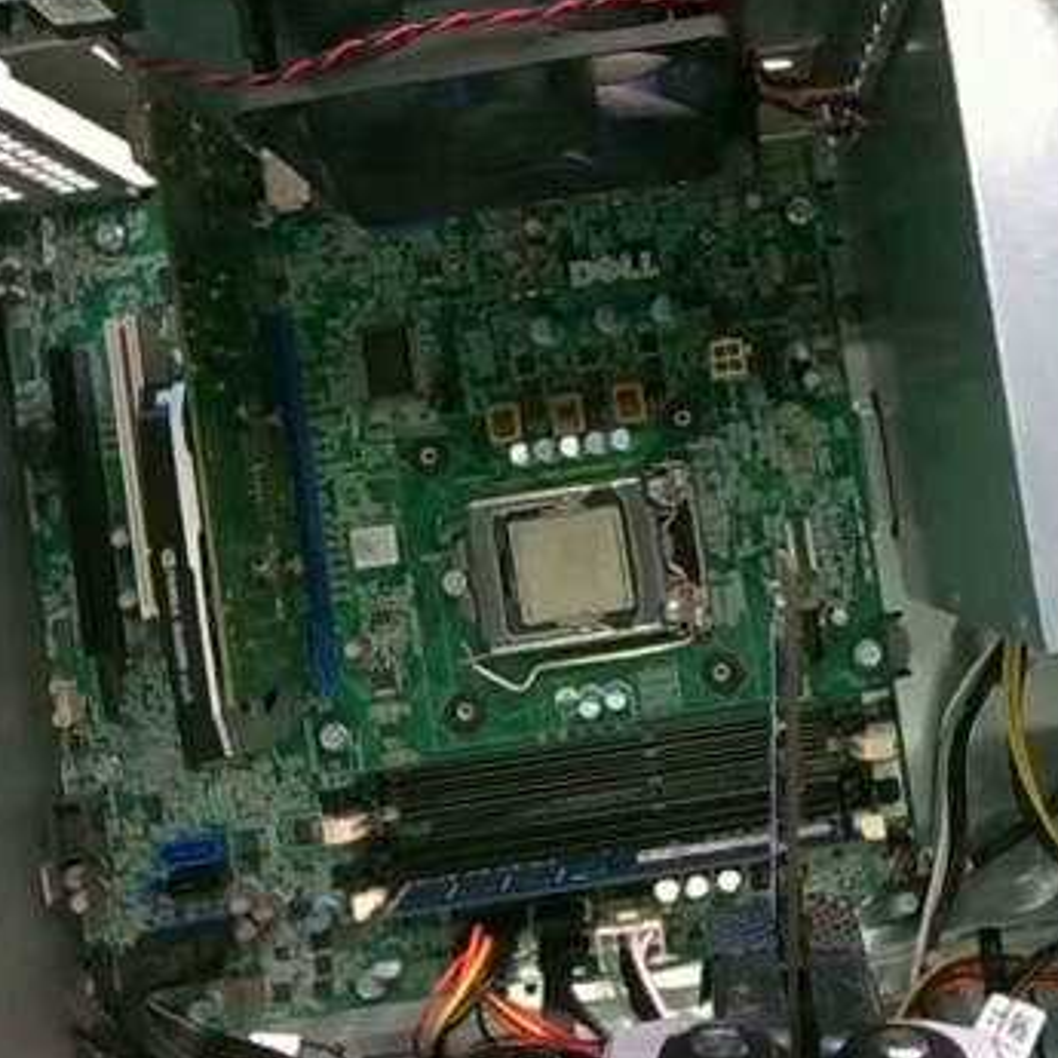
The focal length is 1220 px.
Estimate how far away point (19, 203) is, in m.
0.348
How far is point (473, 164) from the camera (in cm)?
27.4
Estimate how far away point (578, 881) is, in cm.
32.4
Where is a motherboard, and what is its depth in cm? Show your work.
Pixel: (446, 529)
Edge pixels: (41, 583), (865, 505)
Span in pixels = √((865 - 41)² + (583 - 505)²) = 828 px
Actual span ≈ 24.1 cm
Depth = focal length × actual span / span in pixels = 1220 × 24.1 / 828 = 35.5 cm
